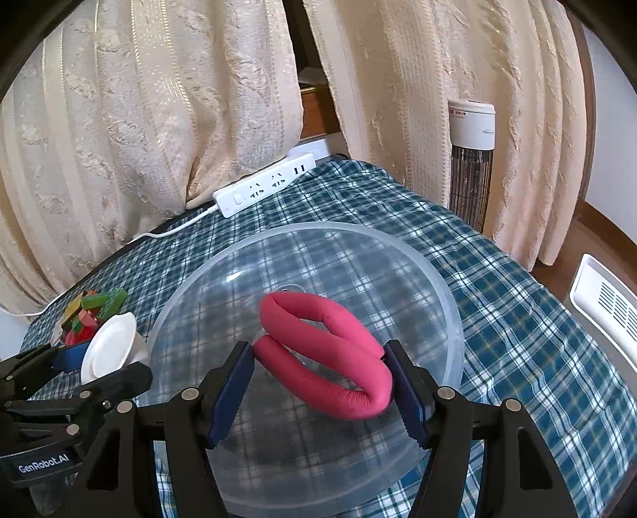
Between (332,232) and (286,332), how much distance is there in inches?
5.01

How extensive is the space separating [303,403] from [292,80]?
0.419 meters

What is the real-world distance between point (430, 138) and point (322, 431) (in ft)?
1.510

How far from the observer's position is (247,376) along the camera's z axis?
10.3cm

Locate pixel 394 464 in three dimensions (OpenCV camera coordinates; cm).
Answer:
(3.1, 7.7, 7.8)

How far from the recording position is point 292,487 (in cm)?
10.1

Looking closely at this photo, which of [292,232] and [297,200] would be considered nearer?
[292,232]

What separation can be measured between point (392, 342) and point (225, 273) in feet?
0.590

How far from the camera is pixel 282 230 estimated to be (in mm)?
226

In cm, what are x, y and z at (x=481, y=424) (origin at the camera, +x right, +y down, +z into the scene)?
(5.5, 4.9, 5.9)

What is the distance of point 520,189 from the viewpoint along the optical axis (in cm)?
58.7

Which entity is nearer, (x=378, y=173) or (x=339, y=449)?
(x=339, y=449)

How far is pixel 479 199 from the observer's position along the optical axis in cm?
47.7

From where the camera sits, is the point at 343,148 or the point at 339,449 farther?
the point at 343,148

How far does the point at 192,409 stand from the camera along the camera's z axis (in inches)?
2.57

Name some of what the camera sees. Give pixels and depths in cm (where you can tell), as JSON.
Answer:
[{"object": "clear plastic bowl", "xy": [303, 279]}, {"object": "checked tablecloth", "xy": [518, 319], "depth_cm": 13.6}]

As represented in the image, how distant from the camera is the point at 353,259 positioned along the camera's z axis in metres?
0.226

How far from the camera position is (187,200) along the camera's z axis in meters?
0.409
